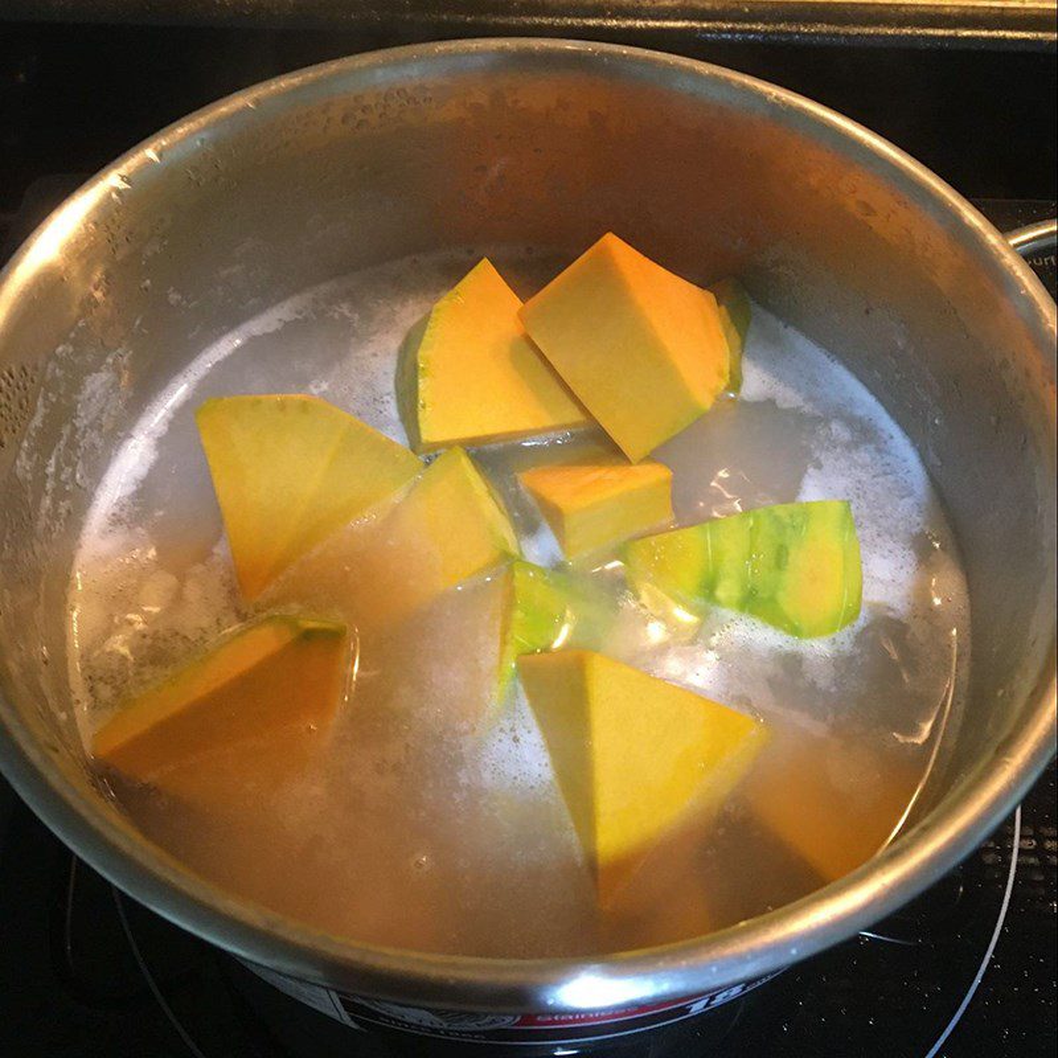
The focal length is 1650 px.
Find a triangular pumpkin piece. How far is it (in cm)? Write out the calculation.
Position in the image: (632, 754)
Endpoints: (524, 656), (706, 817)
Span in the image = √((706 − 524)² + (817 − 656)²) = 243 px
True span ≈ 5.2 cm
Distance from the camera = focal length × true span / span in the image = 1650 × 5.2 / 243 = 35.3 cm
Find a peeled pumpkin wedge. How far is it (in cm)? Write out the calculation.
Position in the image: (230, 698)
Endpoints: (95, 757), (347, 643)
Span in the image = √((347 − 95)² + (757 − 643)²) = 277 px
True span ≈ 6.0 cm
Distance from the camera = focal length × true span / span in the image = 1650 × 6.0 / 277 = 35.7 cm
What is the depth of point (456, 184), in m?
0.443
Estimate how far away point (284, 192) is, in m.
0.424
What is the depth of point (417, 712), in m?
0.374
